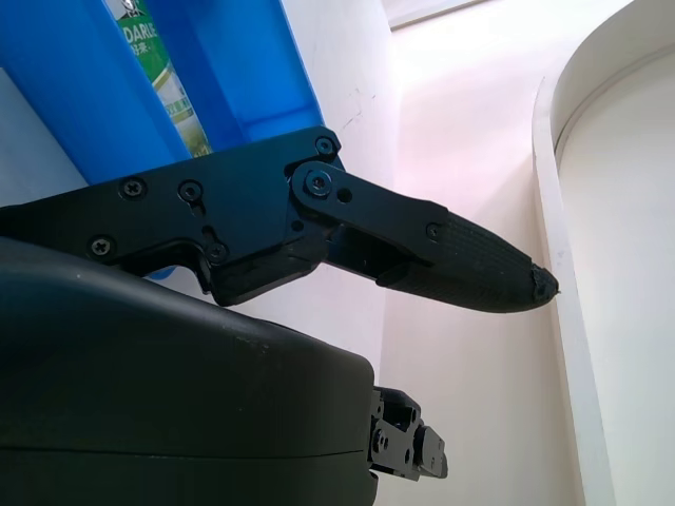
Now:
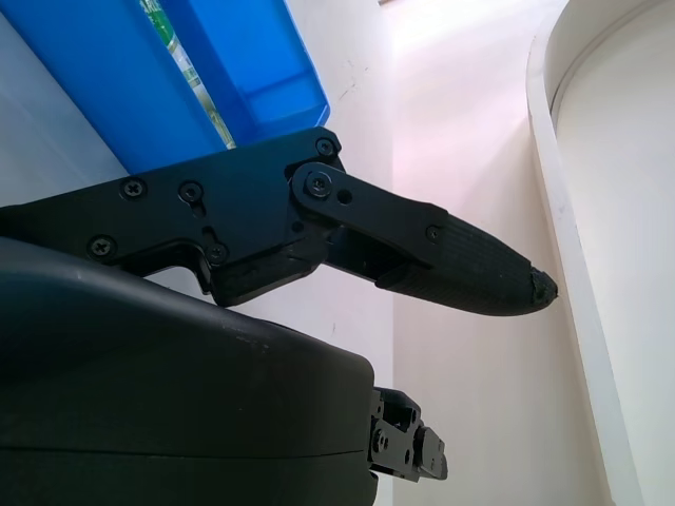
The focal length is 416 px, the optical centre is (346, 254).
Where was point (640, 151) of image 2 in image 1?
[642, 199]
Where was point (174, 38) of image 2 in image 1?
[168, 67]
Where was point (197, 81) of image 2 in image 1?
[190, 112]
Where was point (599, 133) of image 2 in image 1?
[602, 178]
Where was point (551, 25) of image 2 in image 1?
[559, 68]
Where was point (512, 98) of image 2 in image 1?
[516, 136]
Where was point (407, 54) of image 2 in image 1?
[415, 83]
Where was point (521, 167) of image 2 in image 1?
[522, 205]
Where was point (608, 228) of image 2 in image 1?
[606, 275]
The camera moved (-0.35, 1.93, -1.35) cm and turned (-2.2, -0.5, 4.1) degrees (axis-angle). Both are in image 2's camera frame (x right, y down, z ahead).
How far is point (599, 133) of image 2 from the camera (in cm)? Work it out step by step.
Same point in image 1: (602, 178)
Lens distortion: small
With the camera's turn undone = (602, 178) rotated by (2.2, 0.5, -4.1) degrees = (603, 142)
Disparity in y = 142 - 133 = 9 px, too small to triangulate
Estimated depth: about 68.2 cm
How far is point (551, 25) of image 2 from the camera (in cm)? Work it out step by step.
Same point in image 1: (559, 68)
Lens distortion: small
With the camera's turn undone = (559, 68) rotated by (2.2, 0.5, -4.1) degrees = (553, 32)
Disparity in y = 32 - 25 = 7 px, too small to triangulate
Estimated depth: about 68.4 cm
